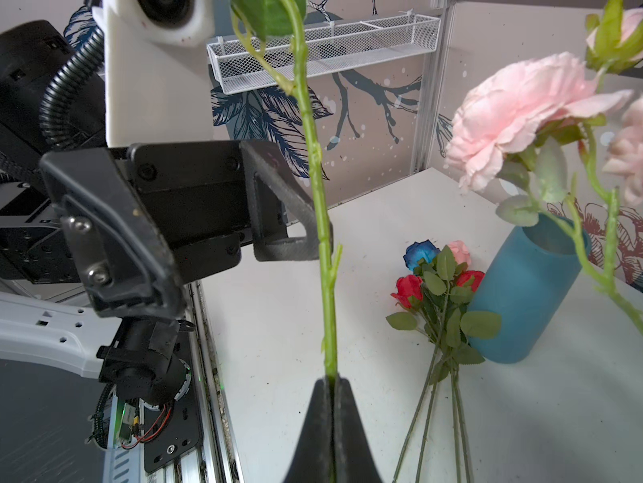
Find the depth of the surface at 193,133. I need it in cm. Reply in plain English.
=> From the viewpoint of this photo, the surface at 193,133 is 14.4 cm away.
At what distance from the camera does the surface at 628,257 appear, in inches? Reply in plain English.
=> The estimated depth of the surface at 628,257 from the camera is 18.8 in.
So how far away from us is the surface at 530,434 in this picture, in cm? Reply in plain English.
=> The distance from the camera to the surface at 530,434 is 34.6 cm.
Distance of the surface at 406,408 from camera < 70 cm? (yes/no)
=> yes
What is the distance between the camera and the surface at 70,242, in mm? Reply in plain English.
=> Looking through the camera, the surface at 70,242 is about 105 mm away.
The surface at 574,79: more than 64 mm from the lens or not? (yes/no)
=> yes
